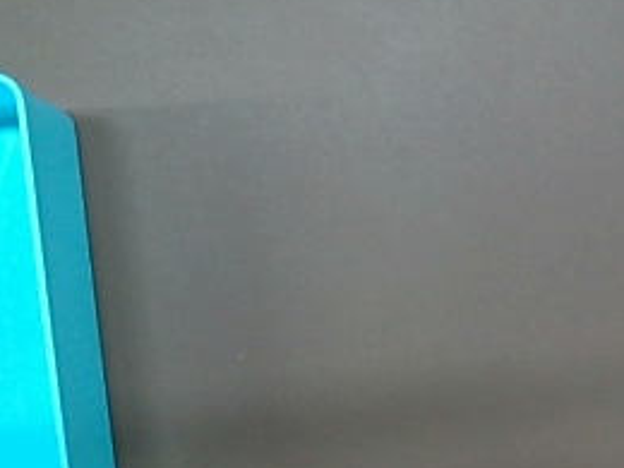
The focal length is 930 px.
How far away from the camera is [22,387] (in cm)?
47.5

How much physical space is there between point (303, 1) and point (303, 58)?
27mm

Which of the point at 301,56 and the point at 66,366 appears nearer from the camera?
the point at 66,366

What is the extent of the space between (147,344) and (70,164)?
0.097 meters

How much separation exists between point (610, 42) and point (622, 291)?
12.1 centimetres

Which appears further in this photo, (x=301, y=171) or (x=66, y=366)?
(x=301, y=171)

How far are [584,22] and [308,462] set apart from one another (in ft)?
0.840

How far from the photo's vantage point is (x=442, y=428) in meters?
0.465

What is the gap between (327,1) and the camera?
444 mm

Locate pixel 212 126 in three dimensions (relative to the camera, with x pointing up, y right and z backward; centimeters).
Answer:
(5.1, -4.7, -45.3)

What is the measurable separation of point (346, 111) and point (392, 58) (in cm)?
3.3

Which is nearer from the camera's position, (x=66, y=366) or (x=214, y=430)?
(x=66, y=366)

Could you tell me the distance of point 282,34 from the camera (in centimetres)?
44.6

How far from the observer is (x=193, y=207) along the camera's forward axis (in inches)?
18.06

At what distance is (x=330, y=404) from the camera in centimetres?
46.7

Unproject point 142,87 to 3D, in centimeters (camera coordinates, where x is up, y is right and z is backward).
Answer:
(6.9, -8.0, -45.5)

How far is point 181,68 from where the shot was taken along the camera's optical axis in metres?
0.452

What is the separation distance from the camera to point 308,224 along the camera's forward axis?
0.454m

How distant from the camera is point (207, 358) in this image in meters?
0.470

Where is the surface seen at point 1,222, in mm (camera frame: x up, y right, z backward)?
(5, -150, -465)
